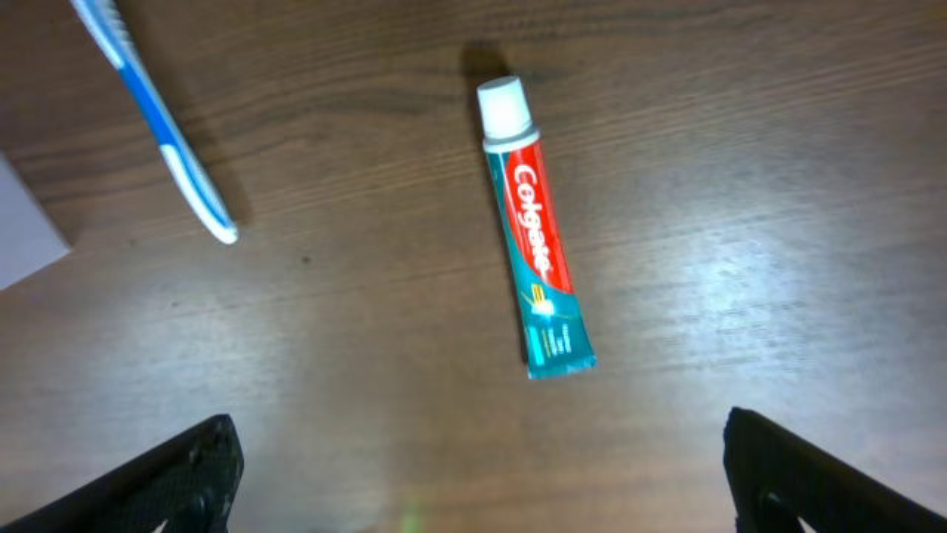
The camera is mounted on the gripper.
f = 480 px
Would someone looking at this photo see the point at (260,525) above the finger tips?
No.
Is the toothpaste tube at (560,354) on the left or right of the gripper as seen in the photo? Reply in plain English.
Right!
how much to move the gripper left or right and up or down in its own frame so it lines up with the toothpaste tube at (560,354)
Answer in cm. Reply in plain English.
You'd move 4.3 cm to the right and 6.5 cm down.
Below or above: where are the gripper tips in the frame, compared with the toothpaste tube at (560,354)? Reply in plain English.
In the frame, the gripper tips are below the toothpaste tube at (560,354).
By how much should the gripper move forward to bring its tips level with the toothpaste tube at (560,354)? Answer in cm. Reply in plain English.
12.2 cm in the pointing direction.
